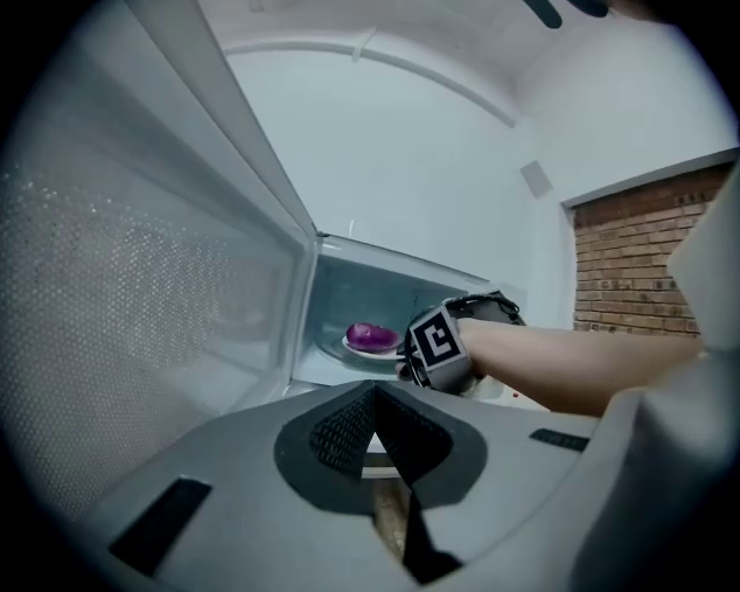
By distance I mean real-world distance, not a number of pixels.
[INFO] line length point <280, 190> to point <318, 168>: 595 mm
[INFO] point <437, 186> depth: 655 mm
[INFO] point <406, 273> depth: 273 mm
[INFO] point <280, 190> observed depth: 131 mm
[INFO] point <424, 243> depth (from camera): 644 mm
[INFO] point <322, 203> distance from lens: 574 mm
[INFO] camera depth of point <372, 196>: 606 mm
